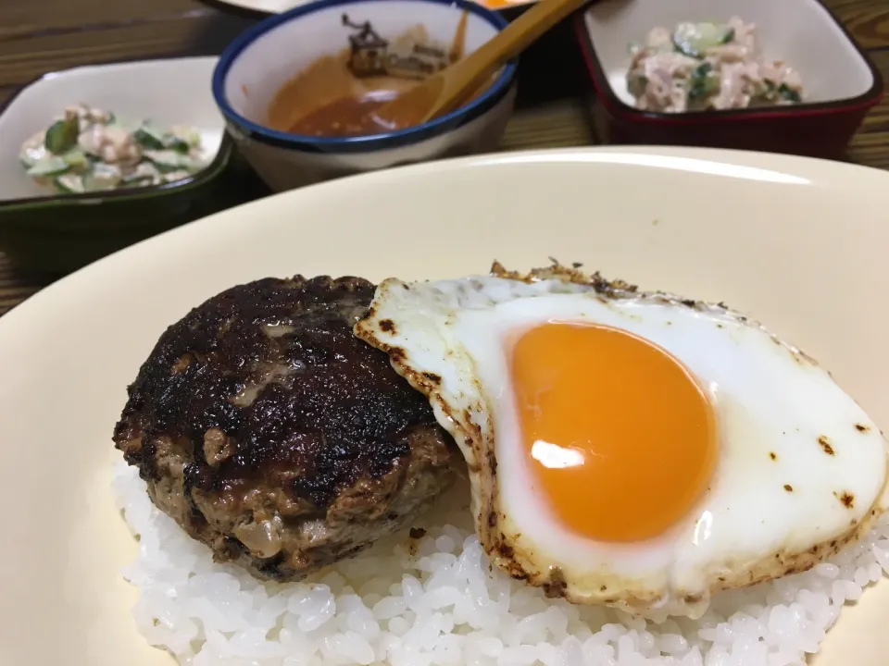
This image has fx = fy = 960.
Prompt: Can you estimate how wide the charred crust on patty at 283,428 actually is? Report lengths in cm. Just the number.
Response: 7

Prompt: Please report the distance between the lens and the orange sauce in bowl. Report lengths in cm. Just the number.
Response: 33

Prompt: width of the egg yolk? Report lengths in cm. Just the number.
Response: 4

Prompt: Find the distance between the cucumber salad at 109,152 and the camera. Report lengths in cm. Just the number.
Response: 31

Prompt: Nearer to camera: the sliced cucumber at 700,37, or the egg yolk?
Response: egg yolk

Prompt: How much distance separates the camera from the charred crust on patty at 283,428? Report lengths in cm. Just the number.
Response: 21

Prompt: If you stretched a string from the cucumber salad at 109,152 straight to the charred crust on patty at 283,428, how long would it be? Report lengths in cm. Just the number.
Response: 15

Prompt: Sanity check: how long is the cucumber salad at 109,152 really? Report lengths in cm. Just the number.
Response: 6

